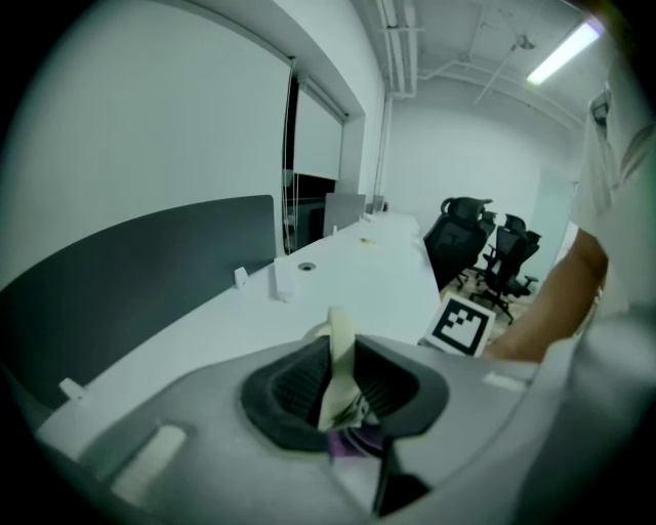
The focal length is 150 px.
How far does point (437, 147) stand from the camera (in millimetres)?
1776

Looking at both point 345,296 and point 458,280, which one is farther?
point 458,280

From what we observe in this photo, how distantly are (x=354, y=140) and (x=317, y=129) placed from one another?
466 mm

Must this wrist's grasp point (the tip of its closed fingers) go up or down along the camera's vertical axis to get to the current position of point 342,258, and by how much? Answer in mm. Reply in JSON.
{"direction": "up", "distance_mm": 65}

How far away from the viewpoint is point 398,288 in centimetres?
48.8

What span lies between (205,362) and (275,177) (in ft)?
2.423

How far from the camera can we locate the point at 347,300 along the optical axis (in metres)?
0.421

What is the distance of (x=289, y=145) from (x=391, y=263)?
0.814m

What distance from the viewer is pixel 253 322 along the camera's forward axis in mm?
322

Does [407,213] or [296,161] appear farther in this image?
[407,213]

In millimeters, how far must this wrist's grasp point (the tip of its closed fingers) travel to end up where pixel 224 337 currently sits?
306

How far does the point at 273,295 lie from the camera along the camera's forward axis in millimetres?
411

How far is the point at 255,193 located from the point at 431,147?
2.649 meters

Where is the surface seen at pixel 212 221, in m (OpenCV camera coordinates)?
(-0.283, -0.094, 0.305)

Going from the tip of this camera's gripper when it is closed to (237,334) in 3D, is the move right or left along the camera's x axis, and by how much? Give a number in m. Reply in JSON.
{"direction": "left", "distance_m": 0.214}

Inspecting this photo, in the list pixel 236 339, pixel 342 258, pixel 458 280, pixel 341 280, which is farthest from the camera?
pixel 458 280

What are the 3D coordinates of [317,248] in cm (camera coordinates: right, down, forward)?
(-7.4, -6.2, 72.5)

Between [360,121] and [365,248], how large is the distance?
1.208m

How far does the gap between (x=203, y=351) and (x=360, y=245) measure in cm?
75.6

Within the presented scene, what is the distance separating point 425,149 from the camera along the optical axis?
6.097 feet

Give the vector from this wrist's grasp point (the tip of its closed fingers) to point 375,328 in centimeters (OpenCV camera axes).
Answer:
(9.2, 10.4, 23.0)

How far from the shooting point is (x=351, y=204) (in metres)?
1.070

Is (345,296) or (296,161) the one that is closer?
(345,296)

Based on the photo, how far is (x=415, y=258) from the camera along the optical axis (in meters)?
0.727

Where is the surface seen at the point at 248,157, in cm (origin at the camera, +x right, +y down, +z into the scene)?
(-33.0, -40.9, 49.5)

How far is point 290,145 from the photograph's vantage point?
720 mm

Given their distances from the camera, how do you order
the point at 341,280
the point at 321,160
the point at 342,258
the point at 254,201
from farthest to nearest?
the point at 321,160 > the point at 342,258 > the point at 341,280 > the point at 254,201
